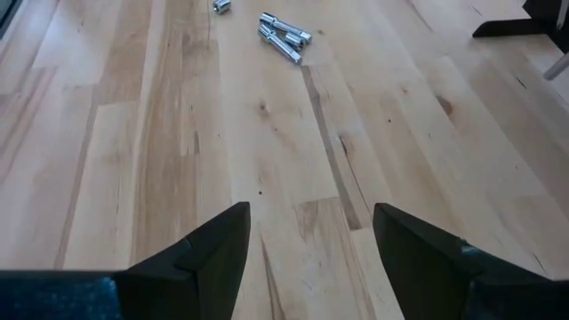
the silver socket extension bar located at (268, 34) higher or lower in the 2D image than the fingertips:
higher
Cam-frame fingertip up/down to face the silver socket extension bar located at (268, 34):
up
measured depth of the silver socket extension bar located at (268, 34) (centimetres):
34.2
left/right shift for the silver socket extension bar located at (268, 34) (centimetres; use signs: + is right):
-3.3
